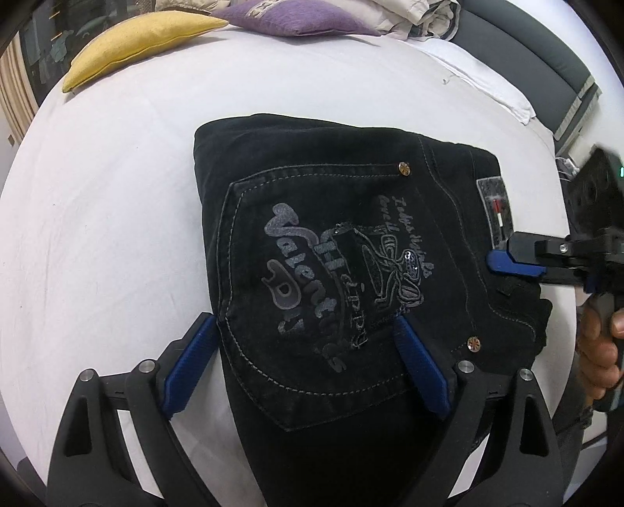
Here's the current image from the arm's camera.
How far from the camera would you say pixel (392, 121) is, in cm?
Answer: I'd estimate 31.6 cm.
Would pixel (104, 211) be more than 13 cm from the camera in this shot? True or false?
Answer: true
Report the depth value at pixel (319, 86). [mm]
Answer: Estimated at 344 mm.
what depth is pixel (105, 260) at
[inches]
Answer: 6.7 in.
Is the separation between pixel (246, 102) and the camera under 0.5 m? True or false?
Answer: true
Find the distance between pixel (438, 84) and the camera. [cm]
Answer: It's 50.3 cm away.
